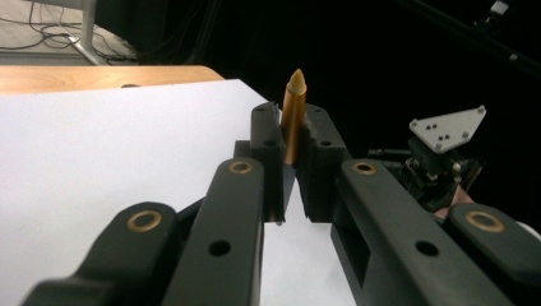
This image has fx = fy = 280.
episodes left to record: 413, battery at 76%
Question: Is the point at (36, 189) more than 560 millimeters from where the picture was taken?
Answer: No

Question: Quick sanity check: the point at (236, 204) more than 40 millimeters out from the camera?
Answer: Yes

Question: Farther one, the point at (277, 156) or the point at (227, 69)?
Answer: The point at (227, 69), by depth.

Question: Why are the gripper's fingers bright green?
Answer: They aren't green; the gripper's fingers are dark grey or black.

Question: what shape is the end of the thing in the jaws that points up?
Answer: It tapers to a cone-like point.

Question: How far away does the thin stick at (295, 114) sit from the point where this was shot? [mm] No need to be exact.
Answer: I'd estimate 98 millimeters.

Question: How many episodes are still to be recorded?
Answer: 413 episodes

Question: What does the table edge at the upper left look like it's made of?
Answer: It looks like light-coloured wood.

